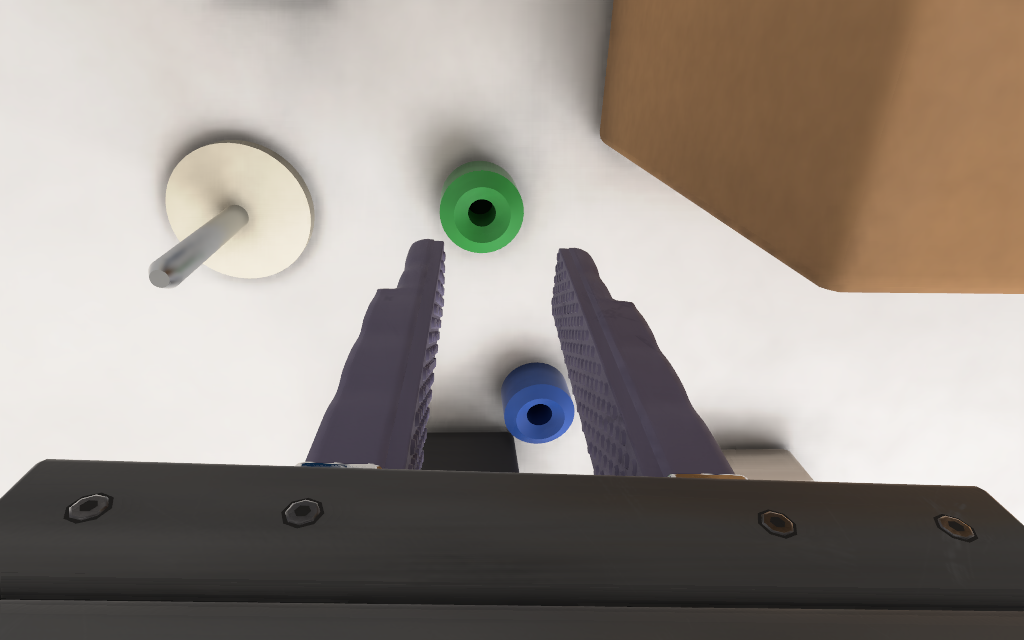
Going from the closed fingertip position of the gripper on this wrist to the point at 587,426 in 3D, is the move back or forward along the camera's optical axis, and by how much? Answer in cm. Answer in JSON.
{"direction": "back", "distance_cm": 6.7}

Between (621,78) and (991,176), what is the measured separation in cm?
15.1

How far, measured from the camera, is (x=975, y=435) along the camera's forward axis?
0.36 metres

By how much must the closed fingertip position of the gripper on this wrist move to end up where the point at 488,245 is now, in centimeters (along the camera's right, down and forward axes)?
(-0.6, -1.7, 4.8)

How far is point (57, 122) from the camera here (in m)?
0.24

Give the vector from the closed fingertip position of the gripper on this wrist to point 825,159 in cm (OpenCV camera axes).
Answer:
(5.9, -1.2, -10.5)

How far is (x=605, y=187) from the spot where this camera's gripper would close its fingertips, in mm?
95

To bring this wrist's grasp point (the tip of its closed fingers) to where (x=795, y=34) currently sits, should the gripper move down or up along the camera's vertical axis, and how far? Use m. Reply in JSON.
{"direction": "up", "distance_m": 0.039}

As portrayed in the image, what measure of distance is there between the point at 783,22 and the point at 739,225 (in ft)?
0.14

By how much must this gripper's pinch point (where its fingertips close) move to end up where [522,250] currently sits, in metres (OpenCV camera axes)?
(0.009, -0.018, 0.077)

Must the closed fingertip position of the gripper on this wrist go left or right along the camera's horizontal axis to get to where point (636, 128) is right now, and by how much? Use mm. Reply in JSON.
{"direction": "right", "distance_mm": 48}

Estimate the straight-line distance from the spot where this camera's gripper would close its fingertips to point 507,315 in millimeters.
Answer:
92

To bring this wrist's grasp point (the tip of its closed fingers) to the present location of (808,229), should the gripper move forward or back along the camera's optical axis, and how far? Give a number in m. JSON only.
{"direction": "back", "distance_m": 0.100}

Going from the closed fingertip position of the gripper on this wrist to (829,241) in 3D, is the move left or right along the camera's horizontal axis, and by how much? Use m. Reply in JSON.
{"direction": "right", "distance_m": 0.059}

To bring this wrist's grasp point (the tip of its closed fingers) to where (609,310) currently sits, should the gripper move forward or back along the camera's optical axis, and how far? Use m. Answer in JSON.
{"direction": "back", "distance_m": 0.051}

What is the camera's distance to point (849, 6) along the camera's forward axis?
0.10 metres

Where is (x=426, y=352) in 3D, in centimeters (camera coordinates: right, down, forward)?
(-1.9, 0.7, 13.3)

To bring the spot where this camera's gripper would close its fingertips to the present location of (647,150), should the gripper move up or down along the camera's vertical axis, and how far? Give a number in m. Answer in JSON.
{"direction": "up", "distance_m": 0.041}

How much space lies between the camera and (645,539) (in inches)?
2.77
